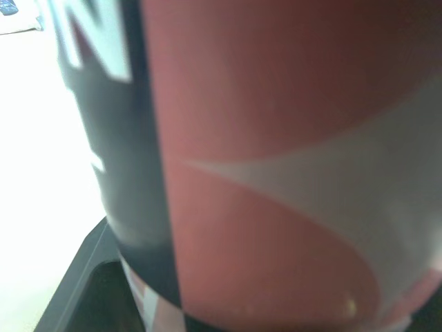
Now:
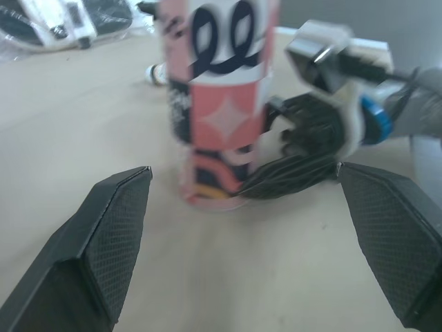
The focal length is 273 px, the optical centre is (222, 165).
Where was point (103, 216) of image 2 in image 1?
on the gripper
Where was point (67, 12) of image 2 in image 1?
out of view
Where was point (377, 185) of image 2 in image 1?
on the gripper
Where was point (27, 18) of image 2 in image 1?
out of view
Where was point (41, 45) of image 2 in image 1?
out of view
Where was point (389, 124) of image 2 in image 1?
out of view
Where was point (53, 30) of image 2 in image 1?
out of view
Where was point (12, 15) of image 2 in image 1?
out of view
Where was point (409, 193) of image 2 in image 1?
on the gripper
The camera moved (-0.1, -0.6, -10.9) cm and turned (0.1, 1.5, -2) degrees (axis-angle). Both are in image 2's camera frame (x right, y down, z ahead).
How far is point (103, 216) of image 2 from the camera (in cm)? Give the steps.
In image 1: it moves with the camera, so can't triangulate
Depth by eye ≈ 6.4 cm
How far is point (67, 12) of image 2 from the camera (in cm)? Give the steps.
In image 1: out of view, so can't triangulate
Depth by eye ≈ 47.1 cm
